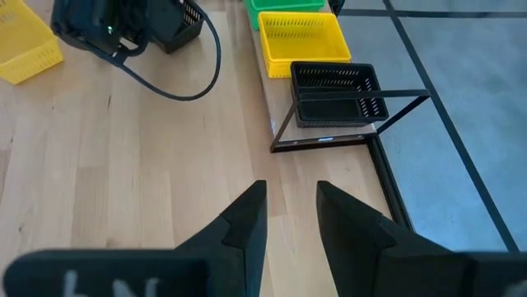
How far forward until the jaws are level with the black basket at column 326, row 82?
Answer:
~42.4 centimetres
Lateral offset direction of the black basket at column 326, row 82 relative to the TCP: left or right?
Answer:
right
